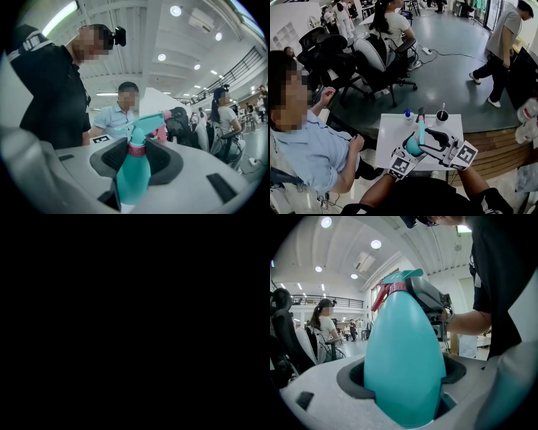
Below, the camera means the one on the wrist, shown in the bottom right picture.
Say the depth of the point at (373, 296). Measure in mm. 5064 mm
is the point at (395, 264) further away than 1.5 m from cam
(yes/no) yes
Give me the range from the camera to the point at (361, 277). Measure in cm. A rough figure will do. 396 cm
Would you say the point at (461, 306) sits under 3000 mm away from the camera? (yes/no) yes
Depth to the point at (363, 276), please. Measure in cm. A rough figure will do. 380 cm
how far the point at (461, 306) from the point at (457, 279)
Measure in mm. 1017 mm
